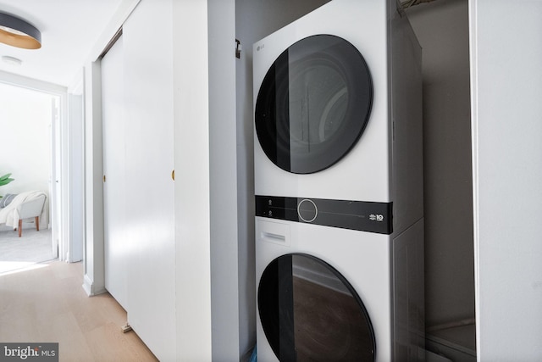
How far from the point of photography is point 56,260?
290 cm

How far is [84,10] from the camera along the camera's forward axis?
5.05 feet

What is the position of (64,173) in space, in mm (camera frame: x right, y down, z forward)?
(-2403, -89, 2787)

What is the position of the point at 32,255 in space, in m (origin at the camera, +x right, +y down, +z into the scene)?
(-3.07, 0.96, 3.08)

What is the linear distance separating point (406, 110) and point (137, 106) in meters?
1.41

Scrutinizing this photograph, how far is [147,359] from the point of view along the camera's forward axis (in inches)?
51.6

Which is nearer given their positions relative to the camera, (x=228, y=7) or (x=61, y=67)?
(x=228, y=7)

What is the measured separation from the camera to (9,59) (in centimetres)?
205

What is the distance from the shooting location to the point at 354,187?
28.4 inches

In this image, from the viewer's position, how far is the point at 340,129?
2.44ft

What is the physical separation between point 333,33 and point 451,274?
127 cm

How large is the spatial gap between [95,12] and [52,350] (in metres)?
2.06

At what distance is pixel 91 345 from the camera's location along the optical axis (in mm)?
1406

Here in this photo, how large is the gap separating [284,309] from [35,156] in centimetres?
630

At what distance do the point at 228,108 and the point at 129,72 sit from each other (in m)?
1.06

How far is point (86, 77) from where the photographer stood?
2.12 m

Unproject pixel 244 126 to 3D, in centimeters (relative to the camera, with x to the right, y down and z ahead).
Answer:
(-12, -24, 105)

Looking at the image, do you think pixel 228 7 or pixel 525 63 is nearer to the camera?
pixel 525 63

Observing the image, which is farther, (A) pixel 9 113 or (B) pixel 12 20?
(A) pixel 9 113

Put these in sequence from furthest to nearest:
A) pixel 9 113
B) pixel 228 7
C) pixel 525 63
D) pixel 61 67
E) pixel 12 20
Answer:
pixel 9 113, pixel 61 67, pixel 12 20, pixel 228 7, pixel 525 63

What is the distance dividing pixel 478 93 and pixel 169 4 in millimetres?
1284

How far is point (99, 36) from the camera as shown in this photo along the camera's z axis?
185cm

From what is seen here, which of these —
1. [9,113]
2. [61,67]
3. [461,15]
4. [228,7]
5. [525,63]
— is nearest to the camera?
[525,63]
